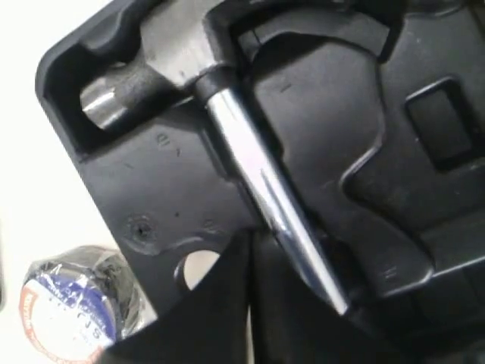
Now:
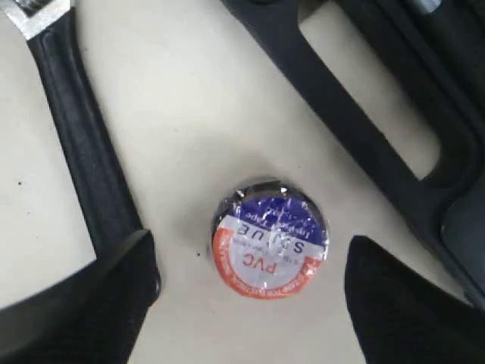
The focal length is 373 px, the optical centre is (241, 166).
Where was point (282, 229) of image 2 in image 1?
[84, 310]
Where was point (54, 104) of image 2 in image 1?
out of view
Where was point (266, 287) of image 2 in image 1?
[58, 354]
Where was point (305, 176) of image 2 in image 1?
hidden
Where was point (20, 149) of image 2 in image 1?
out of view
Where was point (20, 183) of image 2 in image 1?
out of view
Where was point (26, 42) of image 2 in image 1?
out of view
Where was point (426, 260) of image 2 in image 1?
out of view
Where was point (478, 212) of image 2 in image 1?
out of view
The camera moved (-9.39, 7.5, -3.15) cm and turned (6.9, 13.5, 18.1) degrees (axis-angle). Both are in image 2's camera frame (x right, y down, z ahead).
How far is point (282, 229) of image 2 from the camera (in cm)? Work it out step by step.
Same point in image 1: (84, 310)
Lens distortion: small
With the camera's turn undone = (84, 310) rotated by (-6.9, -13.5, -18.1) degrees = (28, 454)
Disparity in x = 28 − 282 = -254 px
Pixels from centre = 28 − 241 = -213 px
Depth = (focal length × move right − pixels from centre × move ahead) / disparity = (373 × (-9.39) − (-213) × (-3.15)) / (-254) = (-3502.47 − 670.95) / (-254) = -4173.42 / (-254) = 16.4 cm
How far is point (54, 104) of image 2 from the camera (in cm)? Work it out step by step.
Same point in image 1: out of view, so can't triangulate
Depth ≈ 16.9 cm
